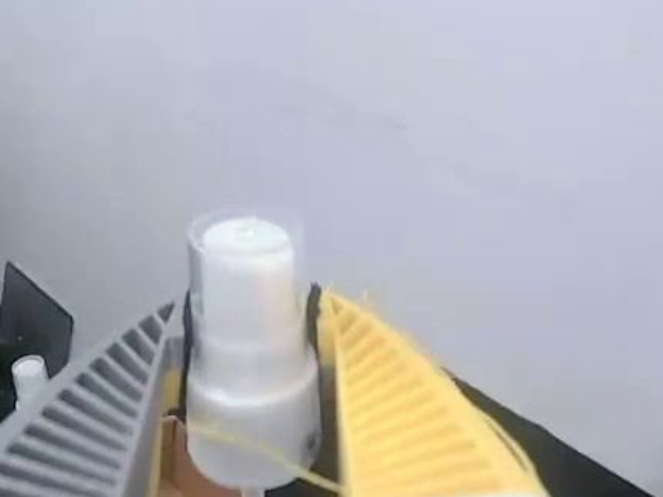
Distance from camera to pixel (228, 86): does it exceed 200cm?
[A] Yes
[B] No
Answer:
[B]
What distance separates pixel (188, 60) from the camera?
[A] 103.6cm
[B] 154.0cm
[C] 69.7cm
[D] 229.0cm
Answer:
[A]
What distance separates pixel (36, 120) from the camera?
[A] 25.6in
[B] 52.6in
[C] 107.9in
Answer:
[B]
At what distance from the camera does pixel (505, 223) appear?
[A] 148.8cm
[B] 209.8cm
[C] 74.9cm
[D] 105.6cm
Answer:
[C]
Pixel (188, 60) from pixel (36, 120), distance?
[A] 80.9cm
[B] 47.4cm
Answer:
[B]
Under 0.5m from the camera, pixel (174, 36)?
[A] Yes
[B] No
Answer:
[B]
